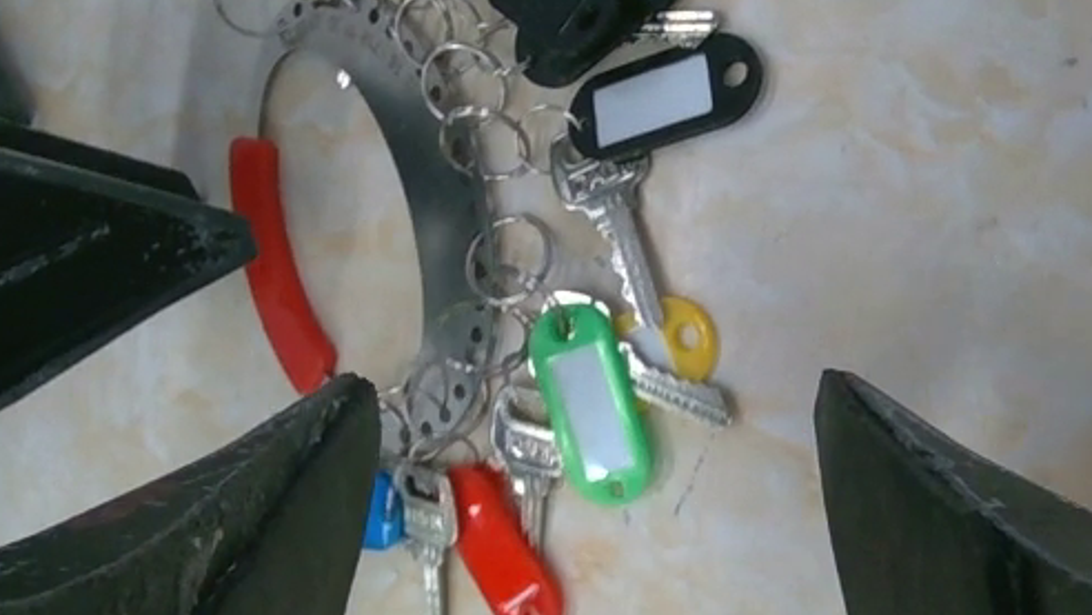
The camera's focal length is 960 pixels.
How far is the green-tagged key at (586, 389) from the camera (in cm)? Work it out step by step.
Actual size ≈ 4.8 cm
Edge pixels: (562, 307), (621, 505)
Size in pixels = sqrt((621 - 562)^2 + (505 - 307)^2) = 207 px
Depth = focal length * actual size / size in pixels = 960 * 4.8 / 207 = 22.3 cm
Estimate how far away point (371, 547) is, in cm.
26.3
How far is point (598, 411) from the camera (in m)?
0.222
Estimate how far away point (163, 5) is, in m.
0.316
